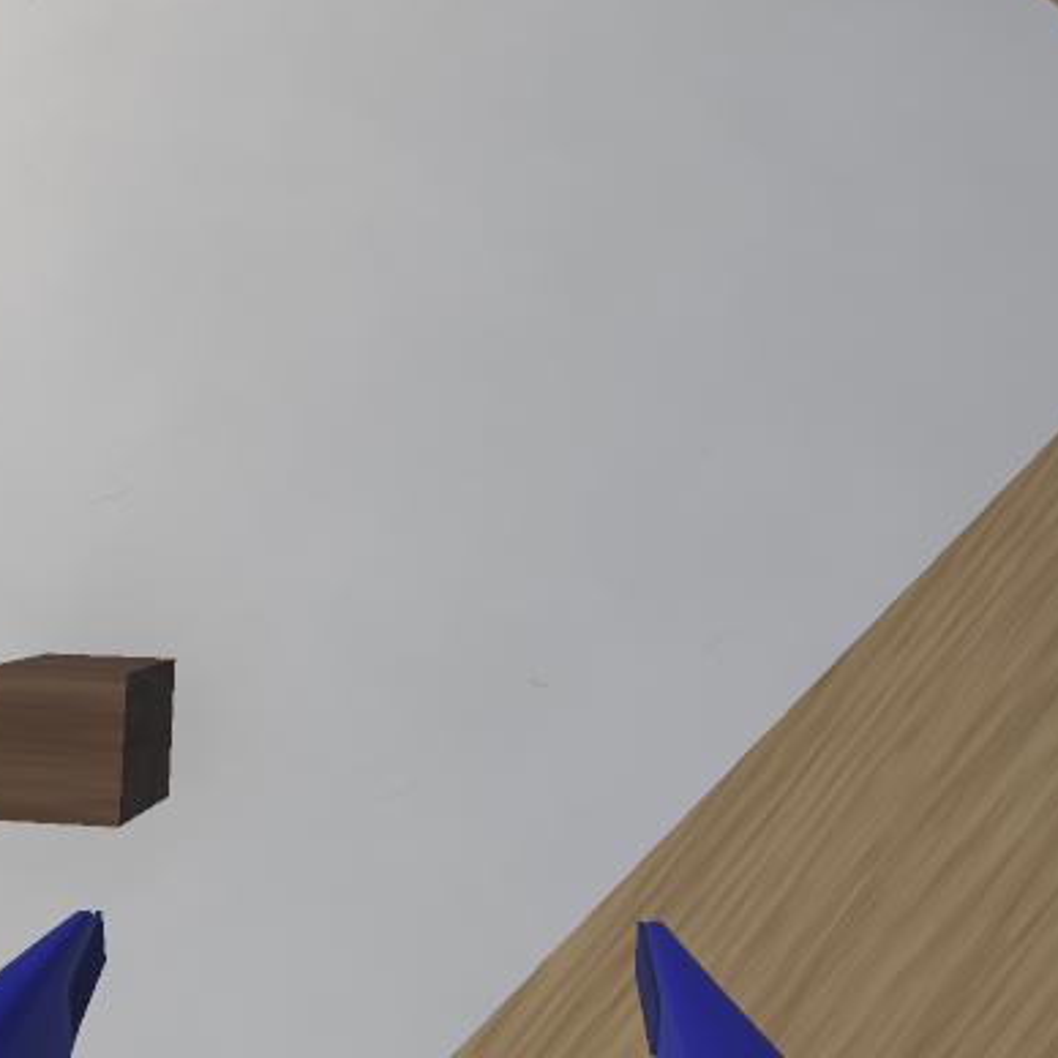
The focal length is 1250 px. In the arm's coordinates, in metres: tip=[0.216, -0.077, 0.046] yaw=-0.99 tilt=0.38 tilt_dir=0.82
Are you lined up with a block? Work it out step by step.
Block: at (74, 740)
Going straight down, the gripper lands at: (467, 756)
Offset right in the image ≈ -0.086 m
Offset up in the image ≈ 0.006 m
Image right, in the arm's axes = (cos(yaw), sin(yaw)) = (cos(-0.99), sin(-0.99)) = (0.549, -0.836)
Image up, in the arm's axes = (-sin(yaw), cos(yaw)) = (0.836, 0.549)
Move = offset right × image right + offset up × image up = -0.086 × (0.549, -0.836) + 0.006 × (0.836, 0.549) = (-0.042, 0.075) m
New position = tip + move = (0.216, -0.077) + (-0.042, 0.075) = (0.174, -0.002) m
Length of the move = √((-0.042)² + 0.075²) = 0.086 m
Lined up (within 0.02 m)? 0.086 ≥ 0.02, so no
